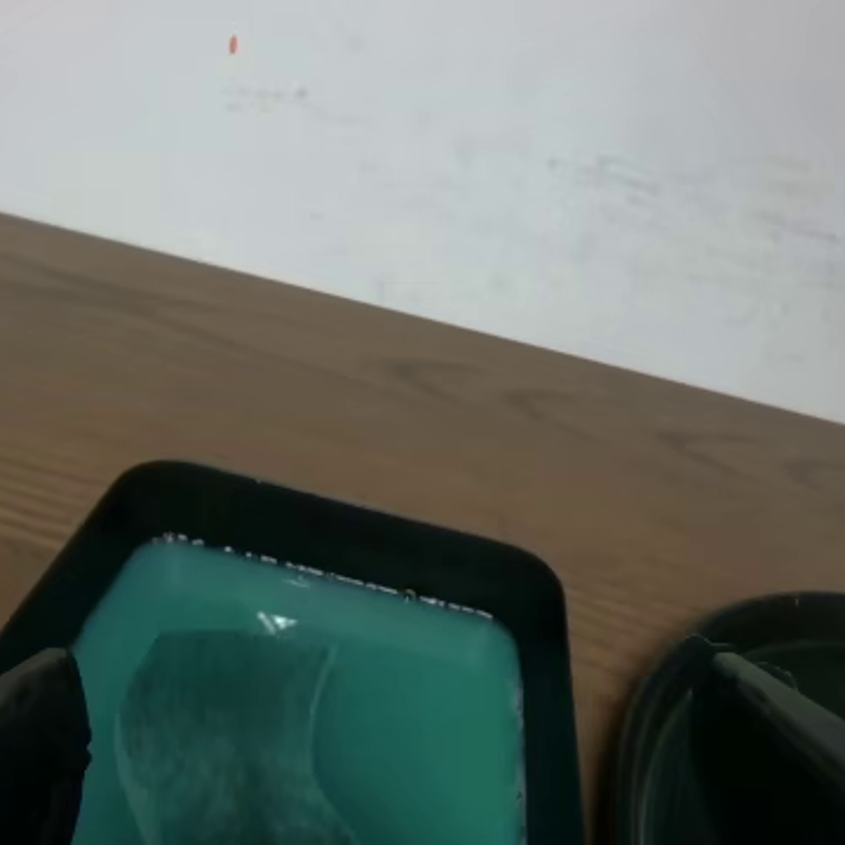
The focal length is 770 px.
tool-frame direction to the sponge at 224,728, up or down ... down
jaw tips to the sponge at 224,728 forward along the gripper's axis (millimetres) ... 99
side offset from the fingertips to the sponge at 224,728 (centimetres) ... 5.1 to the left
